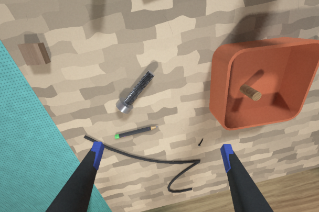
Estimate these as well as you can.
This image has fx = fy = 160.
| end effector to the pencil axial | 11.6 centimetres. |
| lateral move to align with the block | Left: 19.1 centimetres. |
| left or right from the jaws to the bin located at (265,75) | Right. |
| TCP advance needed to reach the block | 14.6 centimetres. |
